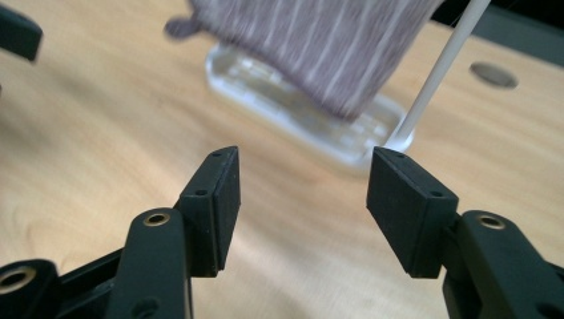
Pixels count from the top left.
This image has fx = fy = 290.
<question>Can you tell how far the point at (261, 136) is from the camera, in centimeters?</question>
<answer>20.9 centimeters</answer>
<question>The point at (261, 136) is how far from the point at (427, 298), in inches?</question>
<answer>5.5 inches</answer>
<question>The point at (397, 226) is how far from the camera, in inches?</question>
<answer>3.4 inches</answer>
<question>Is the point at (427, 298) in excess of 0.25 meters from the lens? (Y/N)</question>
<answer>N</answer>
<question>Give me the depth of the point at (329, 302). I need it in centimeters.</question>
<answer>14.1 centimeters</answer>
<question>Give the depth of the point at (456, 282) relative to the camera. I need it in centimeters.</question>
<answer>6.9 centimeters</answer>
